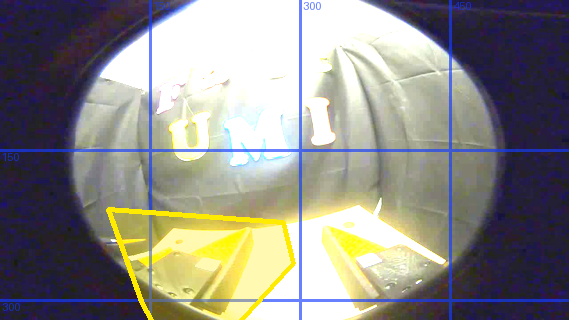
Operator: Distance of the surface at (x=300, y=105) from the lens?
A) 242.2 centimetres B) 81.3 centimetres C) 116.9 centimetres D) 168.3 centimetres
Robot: B
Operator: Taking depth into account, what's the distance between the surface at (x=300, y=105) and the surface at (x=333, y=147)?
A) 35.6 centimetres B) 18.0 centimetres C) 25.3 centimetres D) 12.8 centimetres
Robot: A
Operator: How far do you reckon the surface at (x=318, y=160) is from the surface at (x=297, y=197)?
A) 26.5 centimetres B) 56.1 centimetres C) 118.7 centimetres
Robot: A
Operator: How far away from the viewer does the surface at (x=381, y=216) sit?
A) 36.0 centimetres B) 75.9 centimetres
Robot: B
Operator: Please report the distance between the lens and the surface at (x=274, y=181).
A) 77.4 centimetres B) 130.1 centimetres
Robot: A
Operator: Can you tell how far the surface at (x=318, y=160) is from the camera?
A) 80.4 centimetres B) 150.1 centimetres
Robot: A
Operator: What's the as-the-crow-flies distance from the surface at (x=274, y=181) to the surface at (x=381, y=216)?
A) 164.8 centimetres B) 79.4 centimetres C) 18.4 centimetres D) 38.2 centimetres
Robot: B
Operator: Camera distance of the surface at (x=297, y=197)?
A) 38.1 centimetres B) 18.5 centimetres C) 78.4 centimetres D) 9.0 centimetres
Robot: C
